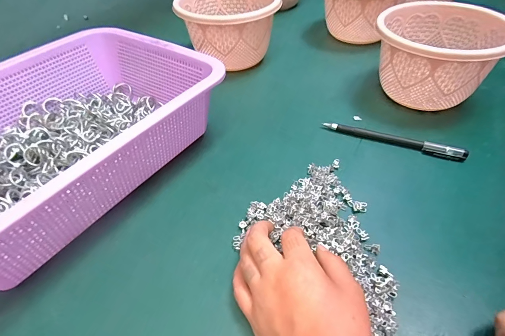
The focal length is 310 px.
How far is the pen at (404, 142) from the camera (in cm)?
34.2
